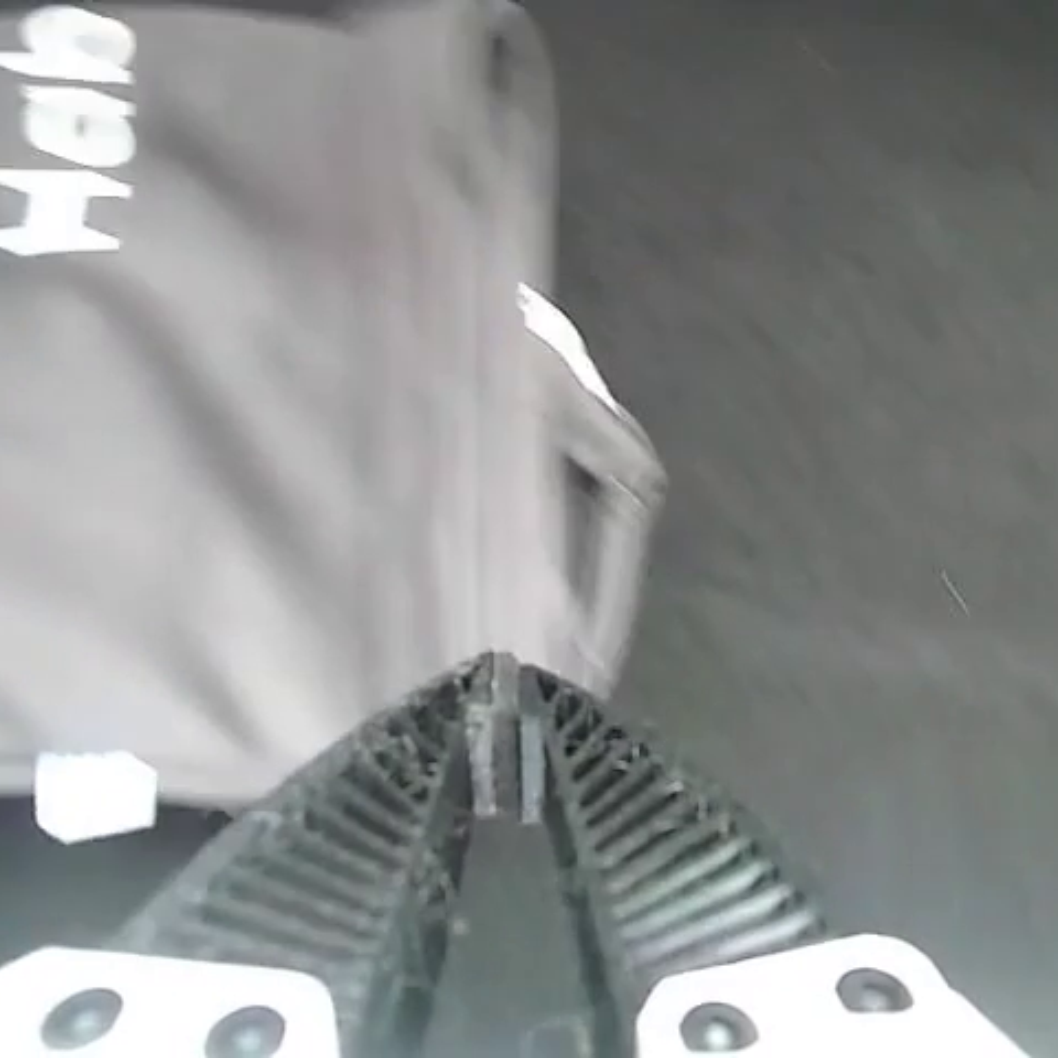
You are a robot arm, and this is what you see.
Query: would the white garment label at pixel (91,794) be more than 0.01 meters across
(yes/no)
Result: Yes.
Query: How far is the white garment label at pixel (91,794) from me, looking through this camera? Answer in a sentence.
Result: From the viewpoint of this photo, the white garment label at pixel (91,794) is 21.5 centimeters away.
